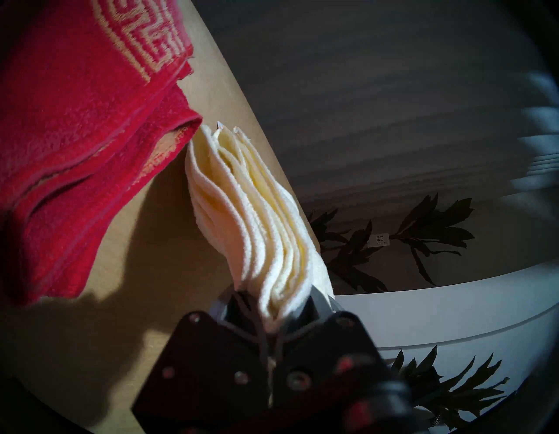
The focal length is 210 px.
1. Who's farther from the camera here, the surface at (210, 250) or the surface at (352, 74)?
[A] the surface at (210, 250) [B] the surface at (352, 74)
B
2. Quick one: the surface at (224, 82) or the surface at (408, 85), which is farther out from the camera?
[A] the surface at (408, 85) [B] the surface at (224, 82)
A
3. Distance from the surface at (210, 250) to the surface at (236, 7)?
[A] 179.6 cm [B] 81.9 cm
B
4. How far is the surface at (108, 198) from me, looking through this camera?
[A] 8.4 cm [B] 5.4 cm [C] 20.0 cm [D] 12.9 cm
A
